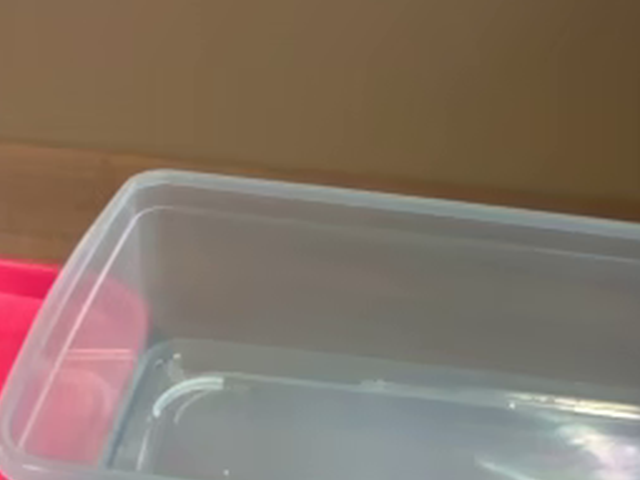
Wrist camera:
From where the camera stands, is the spot at pixel (224, 162) or the spot at pixel (390, 255) closer?

the spot at pixel (390, 255)

the depth at the spot at pixel (21, 1)?

roughly 56.3cm

i need the depth for the spot at pixel (284, 250)

roughly 36.7cm

Report the depth value at the spot at pixel (48, 189).

roughly 55.3cm

If I'm looking through this camera, how far away is the spot at pixel (21, 312)?

roughly 42.1cm

Does the gap between the lens and the spot at pixel (576, 11) exceed 100cm? Answer yes or no.

no

Not the pixel distance, the real one: how far is the spot at pixel (284, 250) from the spot at pixel (21, 312)?

roughly 15.4cm

